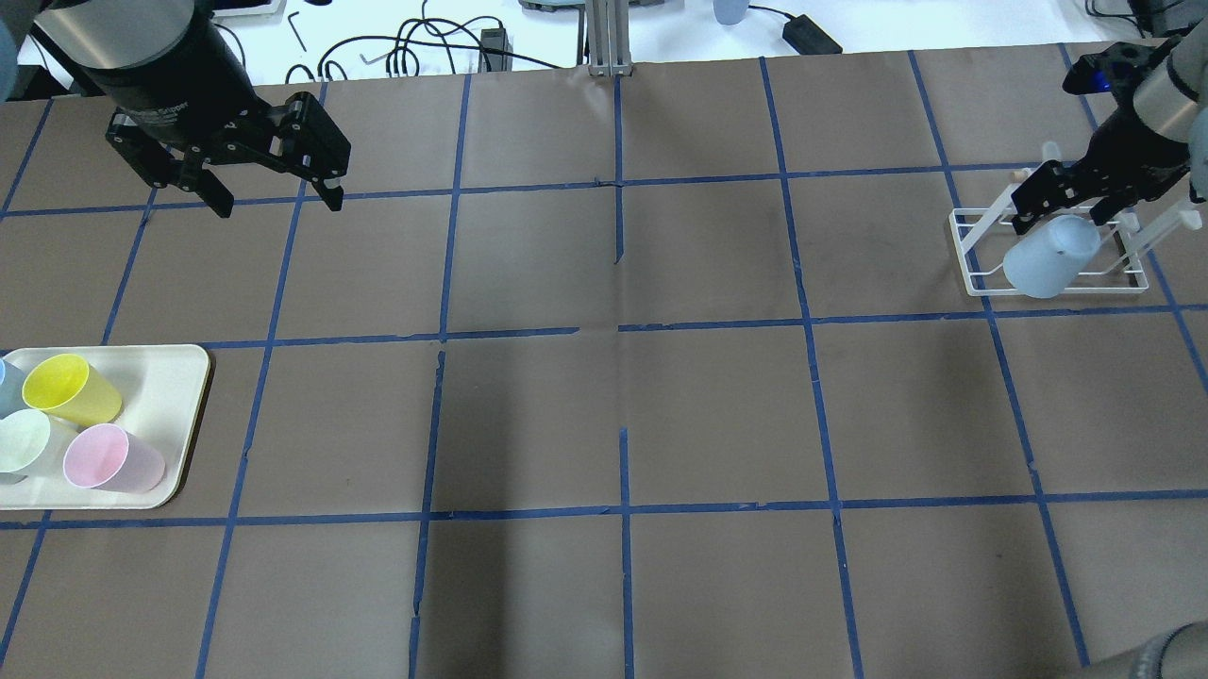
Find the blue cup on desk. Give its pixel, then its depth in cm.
(729, 12), 118.7 cm
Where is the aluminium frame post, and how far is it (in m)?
(609, 41), 1.002 m
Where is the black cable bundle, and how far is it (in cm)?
(415, 32), 123.1 cm
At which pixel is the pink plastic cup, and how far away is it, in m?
(108, 458), 0.807 m
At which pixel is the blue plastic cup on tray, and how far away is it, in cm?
(12, 401), 81.9 cm
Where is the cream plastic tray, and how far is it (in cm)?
(160, 388), 87.8 cm
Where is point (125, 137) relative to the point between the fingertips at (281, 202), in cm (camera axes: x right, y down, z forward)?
-6.2, -2.6, -8.9
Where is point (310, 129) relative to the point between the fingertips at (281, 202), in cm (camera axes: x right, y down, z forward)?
6.3, -3.0, -9.0
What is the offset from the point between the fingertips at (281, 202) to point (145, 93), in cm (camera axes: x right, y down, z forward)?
-0.1, -3.0, -15.6
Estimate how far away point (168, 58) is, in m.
0.372
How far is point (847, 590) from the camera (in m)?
0.737
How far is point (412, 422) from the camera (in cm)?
84.8
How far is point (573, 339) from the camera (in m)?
0.880
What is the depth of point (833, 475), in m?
0.791
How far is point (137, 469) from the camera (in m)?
0.781
